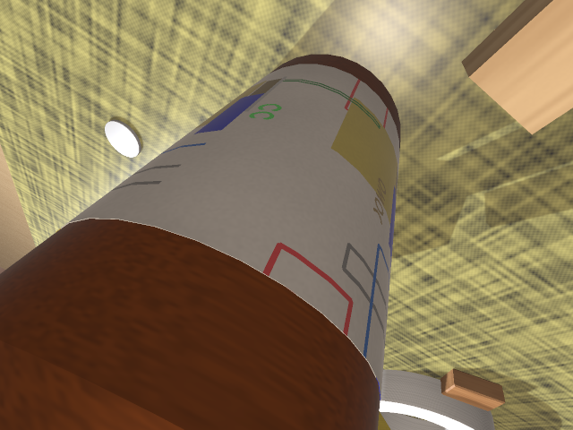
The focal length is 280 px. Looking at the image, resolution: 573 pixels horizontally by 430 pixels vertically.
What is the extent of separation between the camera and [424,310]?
17.3cm

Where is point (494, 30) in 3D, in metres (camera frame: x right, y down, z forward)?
(0.061, -0.054, 0.083)

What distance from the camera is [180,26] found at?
0.11 metres

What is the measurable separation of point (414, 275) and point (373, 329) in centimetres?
12.9

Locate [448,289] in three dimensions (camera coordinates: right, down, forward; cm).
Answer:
(8.9, 4.1, 15.6)

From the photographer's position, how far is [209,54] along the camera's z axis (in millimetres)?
116

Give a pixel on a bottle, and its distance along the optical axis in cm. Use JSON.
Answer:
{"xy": [221, 274], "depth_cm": 3.1}

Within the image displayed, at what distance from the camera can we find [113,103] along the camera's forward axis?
149 millimetres

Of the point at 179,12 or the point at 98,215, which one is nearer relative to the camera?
the point at 98,215

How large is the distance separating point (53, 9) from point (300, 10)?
0.377ft

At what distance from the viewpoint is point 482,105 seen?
97 millimetres

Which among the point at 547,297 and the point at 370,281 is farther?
the point at 547,297

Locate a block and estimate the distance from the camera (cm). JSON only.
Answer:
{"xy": [472, 390], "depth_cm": 19.2}

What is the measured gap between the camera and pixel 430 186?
122mm

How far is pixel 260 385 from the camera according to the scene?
0.087 feet

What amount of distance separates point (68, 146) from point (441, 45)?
0.702ft

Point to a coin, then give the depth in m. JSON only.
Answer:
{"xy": [123, 138], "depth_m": 0.161}

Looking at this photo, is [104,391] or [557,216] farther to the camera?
[557,216]

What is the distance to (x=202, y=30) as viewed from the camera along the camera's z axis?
0.364 ft

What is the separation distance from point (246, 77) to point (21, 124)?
172mm
